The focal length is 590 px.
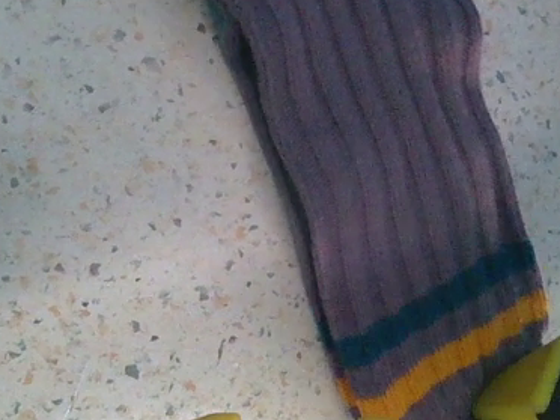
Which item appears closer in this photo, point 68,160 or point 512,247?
point 68,160

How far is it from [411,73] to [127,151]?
91 millimetres

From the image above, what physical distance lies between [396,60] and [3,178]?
0.12 metres

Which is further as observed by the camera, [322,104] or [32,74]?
[322,104]

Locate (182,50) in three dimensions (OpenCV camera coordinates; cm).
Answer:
(-2.5, -4.1, 15.5)

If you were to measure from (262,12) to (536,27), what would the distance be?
113 mm

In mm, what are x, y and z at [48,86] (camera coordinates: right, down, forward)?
(-55, -29, 141)

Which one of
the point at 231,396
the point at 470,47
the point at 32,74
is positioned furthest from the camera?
the point at 470,47

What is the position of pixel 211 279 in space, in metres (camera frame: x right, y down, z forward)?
(-0.019, 0.019, 0.160)

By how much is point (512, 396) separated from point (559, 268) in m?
0.07

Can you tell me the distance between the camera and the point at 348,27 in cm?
17.4

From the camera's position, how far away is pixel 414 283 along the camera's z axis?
187 millimetres

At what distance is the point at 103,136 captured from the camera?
14.7 cm

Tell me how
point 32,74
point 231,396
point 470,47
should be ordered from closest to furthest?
point 32,74 < point 231,396 < point 470,47

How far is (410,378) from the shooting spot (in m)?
0.18

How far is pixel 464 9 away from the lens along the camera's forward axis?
0.629ft

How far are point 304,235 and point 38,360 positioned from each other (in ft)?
0.26

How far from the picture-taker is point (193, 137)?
157mm

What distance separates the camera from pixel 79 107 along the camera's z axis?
144 mm

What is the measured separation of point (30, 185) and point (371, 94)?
99 millimetres

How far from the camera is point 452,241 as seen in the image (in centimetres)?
19.5

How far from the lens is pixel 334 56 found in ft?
0.57
